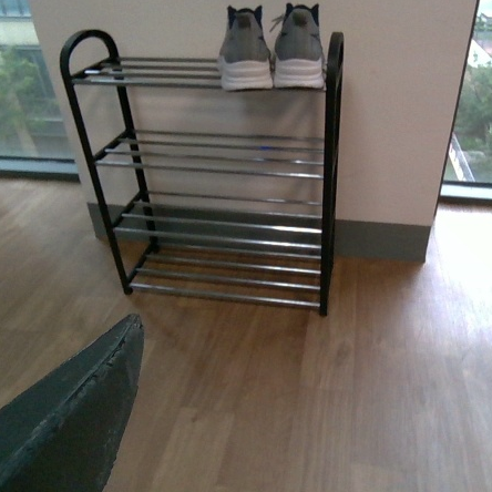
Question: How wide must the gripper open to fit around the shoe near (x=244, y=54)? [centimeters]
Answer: Around 7.3 cm, I'd say.

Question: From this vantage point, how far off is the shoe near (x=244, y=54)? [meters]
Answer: It's 0.684 m away.

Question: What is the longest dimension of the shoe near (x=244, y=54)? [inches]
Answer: around 4.9 in

